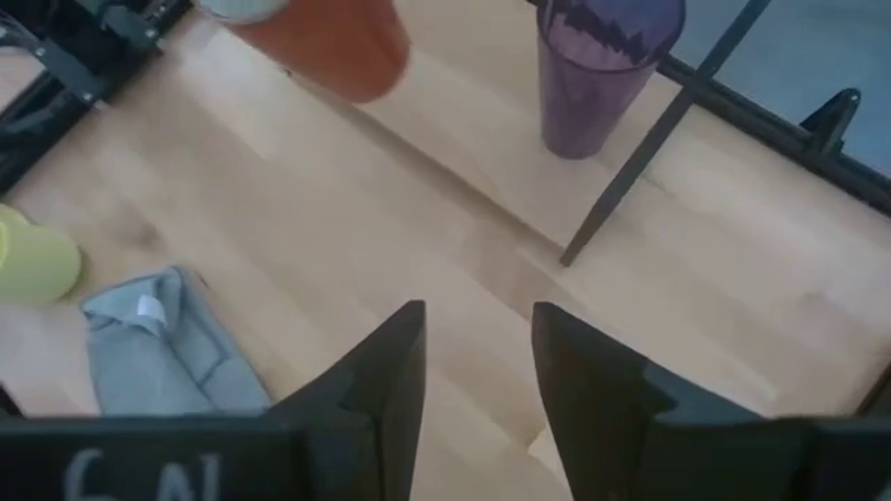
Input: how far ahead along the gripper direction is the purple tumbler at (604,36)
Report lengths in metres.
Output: 0.239 metres
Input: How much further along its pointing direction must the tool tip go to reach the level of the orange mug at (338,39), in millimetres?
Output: 191 millimetres
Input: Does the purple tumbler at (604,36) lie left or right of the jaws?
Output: right
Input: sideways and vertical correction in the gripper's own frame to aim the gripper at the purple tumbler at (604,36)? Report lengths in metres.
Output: 0.099 metres to the right / 0.086 metres up
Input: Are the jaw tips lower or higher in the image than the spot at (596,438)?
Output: higher
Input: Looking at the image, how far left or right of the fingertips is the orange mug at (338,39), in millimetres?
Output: 71 millimetres to the left
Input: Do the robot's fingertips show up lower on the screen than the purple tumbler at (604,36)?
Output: yes
